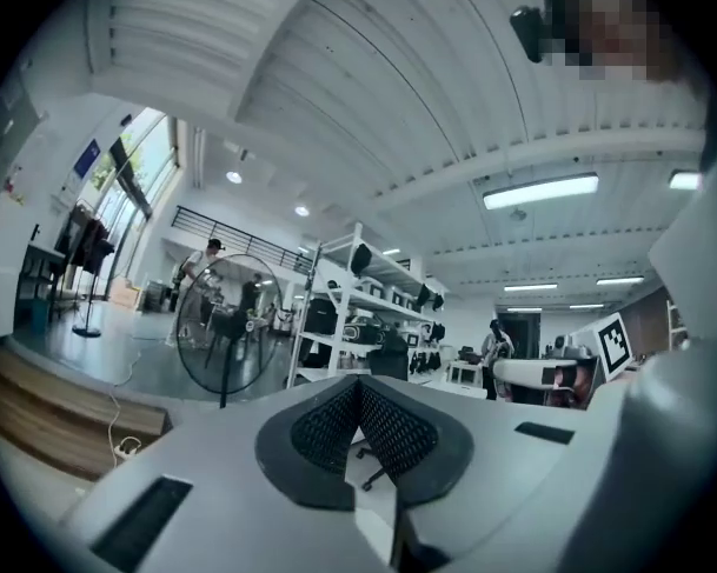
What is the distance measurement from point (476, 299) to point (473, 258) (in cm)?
296.0

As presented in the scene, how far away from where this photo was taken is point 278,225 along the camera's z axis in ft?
22.347

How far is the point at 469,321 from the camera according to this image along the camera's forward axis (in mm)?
5187

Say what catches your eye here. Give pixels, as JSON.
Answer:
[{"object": "ribbed ceiling", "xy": [369, 90]}]

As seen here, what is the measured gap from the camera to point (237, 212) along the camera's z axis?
5.643 m

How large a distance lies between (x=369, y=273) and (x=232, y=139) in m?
2.096

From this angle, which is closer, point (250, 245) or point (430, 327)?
point (430, 327)

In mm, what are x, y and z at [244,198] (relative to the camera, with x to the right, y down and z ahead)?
(-4402, -3427, 5757)

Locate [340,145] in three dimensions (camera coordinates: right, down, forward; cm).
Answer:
(-18.1, -148.3, 157.1)

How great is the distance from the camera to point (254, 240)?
619.8cm

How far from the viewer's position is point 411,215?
2542mm

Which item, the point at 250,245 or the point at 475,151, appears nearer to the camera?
the point at 475,151

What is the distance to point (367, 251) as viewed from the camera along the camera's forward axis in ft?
4.546

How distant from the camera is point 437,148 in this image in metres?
1.403

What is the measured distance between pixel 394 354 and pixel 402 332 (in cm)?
57.1

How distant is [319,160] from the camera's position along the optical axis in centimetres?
173.6

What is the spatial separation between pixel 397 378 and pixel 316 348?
3.459 ft

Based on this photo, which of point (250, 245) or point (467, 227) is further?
point (250, 245)
